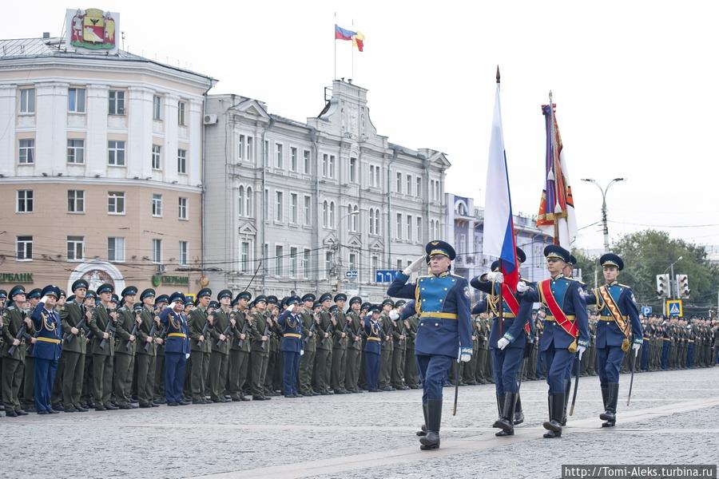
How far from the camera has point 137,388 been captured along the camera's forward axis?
19453 mm

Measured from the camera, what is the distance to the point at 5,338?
17047 mm

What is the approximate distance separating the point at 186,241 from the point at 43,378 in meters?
38.9

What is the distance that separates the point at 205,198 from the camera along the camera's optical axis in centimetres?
5662

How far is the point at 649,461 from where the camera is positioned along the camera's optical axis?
915 cm

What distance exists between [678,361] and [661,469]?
116 ft

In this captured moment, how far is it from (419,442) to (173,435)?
293 centimetres

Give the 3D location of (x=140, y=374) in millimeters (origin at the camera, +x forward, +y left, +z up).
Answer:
(19109, 3621, -2222)

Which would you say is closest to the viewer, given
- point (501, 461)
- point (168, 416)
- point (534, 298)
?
point (501, 461)

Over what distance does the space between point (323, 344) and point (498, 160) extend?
10651 mm

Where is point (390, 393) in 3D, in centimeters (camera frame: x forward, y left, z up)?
(2383, -63, -317)

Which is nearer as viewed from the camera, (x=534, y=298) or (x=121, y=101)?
(x=534, y=298)

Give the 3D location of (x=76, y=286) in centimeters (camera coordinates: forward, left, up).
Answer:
(1798, 440, -73)

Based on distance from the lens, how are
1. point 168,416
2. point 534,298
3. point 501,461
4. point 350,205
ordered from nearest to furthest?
1. point 501,461
2. point 534,298
3. point 168,416
4. point 350,205

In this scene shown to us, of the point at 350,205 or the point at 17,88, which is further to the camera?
the point at 350,205

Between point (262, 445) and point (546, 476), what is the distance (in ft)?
12.4

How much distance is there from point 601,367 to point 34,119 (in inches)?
1711

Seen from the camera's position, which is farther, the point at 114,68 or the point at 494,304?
the point at 114,68

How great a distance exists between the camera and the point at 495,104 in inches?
532

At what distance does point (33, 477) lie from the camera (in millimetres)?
9359

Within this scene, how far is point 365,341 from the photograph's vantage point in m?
25.0

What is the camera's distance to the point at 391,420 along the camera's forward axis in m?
15.0

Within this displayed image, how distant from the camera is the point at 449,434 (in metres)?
12.6
